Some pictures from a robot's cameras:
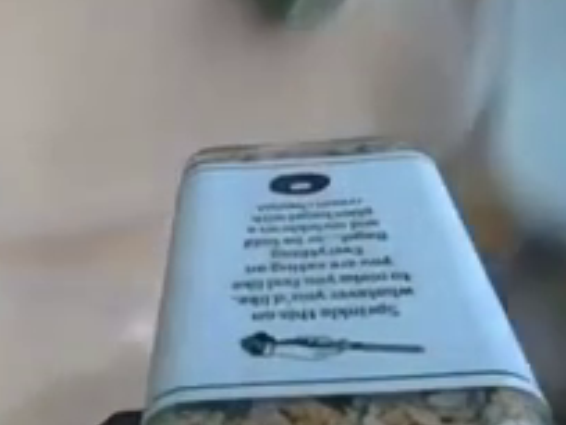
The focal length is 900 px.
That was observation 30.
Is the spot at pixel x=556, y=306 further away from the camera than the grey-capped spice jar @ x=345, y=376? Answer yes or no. Yes.
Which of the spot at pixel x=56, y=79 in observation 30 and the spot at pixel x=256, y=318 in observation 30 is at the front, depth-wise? spot at pixel x=256, y=318 in observation 30
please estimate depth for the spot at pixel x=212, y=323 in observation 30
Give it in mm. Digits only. 105
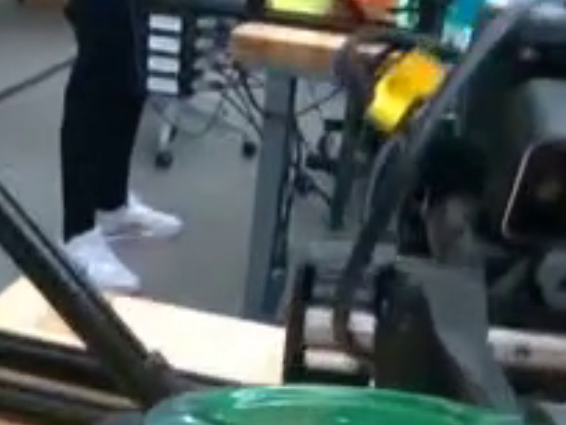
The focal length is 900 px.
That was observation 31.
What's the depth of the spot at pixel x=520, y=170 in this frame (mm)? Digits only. 310
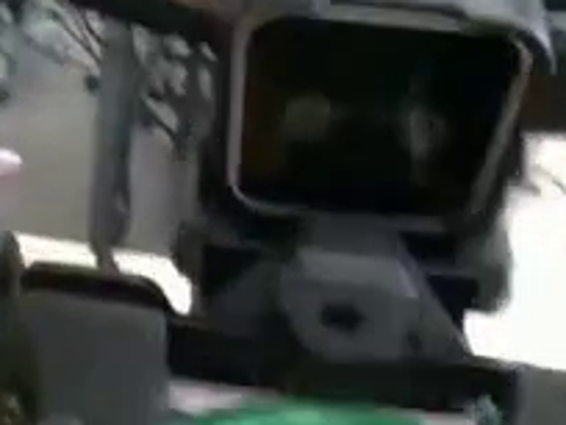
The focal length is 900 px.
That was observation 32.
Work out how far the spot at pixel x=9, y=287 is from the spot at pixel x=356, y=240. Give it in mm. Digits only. 63
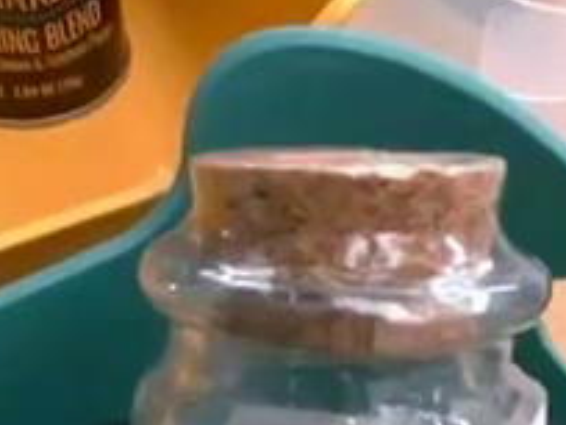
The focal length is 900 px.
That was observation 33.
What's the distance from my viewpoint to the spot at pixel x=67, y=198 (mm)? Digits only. 214
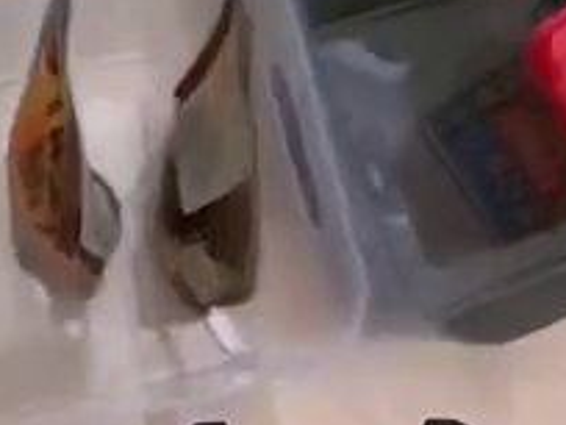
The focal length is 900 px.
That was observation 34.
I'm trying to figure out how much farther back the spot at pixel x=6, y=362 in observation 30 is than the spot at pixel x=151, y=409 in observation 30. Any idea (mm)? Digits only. 251
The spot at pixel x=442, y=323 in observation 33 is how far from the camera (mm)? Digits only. 85
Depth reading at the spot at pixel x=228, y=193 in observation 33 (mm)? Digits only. 86
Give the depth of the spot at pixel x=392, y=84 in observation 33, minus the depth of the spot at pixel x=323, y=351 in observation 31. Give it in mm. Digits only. -185
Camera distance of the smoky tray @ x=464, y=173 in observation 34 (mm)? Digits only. 378
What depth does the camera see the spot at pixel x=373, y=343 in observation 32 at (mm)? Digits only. 156
